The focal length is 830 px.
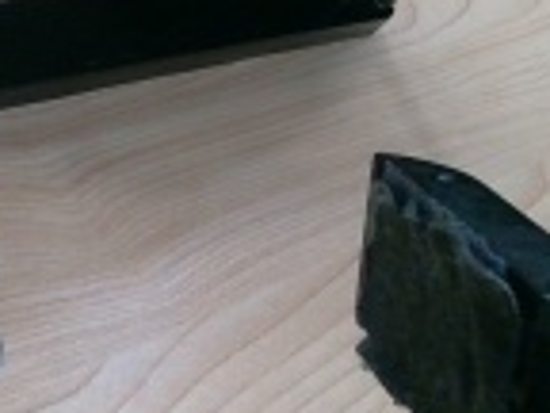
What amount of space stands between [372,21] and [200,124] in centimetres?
12.5

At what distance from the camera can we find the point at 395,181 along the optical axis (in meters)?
0.102

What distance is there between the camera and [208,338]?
9.07 inches

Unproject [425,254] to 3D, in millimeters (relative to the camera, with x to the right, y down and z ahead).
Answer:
(16, 5, 96)

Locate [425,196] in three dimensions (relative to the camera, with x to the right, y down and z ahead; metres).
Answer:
(0.016, -0.001, 0.096)

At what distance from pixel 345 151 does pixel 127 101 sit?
0.099m

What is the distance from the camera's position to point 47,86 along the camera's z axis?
0.742 ft

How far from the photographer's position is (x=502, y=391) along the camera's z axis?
0.082 meters

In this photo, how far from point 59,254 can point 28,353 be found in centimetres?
3.0

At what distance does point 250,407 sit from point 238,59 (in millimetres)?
134

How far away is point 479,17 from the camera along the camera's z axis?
18.95 inches

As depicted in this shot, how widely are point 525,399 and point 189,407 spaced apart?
145 millimetres

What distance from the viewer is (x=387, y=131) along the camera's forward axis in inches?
13.89

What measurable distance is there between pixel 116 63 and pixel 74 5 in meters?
0.022

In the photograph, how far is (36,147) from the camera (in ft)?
0.729

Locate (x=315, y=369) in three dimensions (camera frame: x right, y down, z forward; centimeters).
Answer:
(1.0, 4.8, 25.4)

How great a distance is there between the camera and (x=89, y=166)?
0.763ft

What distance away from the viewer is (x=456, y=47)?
44.0 centimetres
